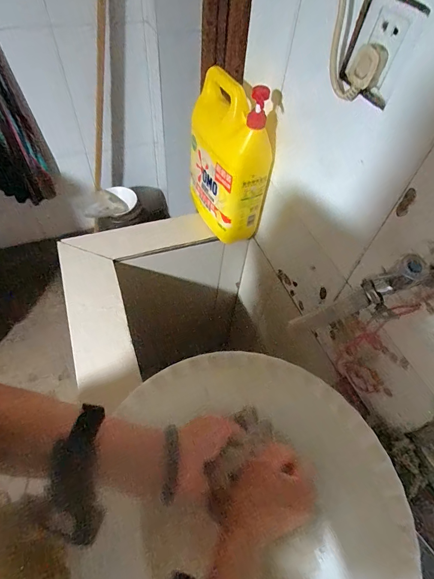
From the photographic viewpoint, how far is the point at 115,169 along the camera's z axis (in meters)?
1.627

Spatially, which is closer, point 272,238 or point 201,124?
point 201,124

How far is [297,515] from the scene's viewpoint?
1.488ft

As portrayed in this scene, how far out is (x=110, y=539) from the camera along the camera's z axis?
43.3cm

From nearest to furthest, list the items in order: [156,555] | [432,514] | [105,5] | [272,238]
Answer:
[156,555]
[432,514]
[272,238]
[105,5]

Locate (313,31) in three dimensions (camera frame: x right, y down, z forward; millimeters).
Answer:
(151, -404, 520)

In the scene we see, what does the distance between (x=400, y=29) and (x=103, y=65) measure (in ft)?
3.812

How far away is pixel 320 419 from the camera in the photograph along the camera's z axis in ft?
1.504

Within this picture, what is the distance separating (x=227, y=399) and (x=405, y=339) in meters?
0.264

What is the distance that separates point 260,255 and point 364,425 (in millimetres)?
534

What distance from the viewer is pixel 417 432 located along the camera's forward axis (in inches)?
19.76

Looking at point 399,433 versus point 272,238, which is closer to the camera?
point 399,433

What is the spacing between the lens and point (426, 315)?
416mm

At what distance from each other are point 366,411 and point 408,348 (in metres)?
0.161

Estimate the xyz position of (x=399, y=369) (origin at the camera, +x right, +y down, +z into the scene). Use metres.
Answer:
(0.271, 0.118, 0.493)

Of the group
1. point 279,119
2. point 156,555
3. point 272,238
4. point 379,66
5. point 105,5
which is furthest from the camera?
point 105,5

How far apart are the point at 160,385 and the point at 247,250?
1.795ft

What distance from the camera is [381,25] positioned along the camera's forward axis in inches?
15.24

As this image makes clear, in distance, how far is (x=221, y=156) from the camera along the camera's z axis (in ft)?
2.160

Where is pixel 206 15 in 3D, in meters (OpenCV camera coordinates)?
(-0.040, -1.001, 1.210)

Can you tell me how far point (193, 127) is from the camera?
726 millimetres

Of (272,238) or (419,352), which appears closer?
(419,352)

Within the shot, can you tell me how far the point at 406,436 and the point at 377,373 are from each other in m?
0.100
